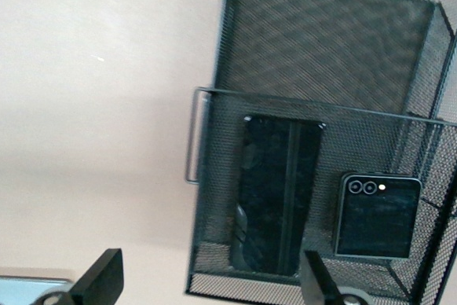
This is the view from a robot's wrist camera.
Please state the horizontal and vertical adjustment that aligns the gripper's axis with the long phone at pixel <277, 194>. Use centimetres.
Shift it 5.1 cm to the right and 0.3 cm up.
distance camera the long phone at pixel <277, 194>
Use centimetres.
I'd estimate 28.1 cm.
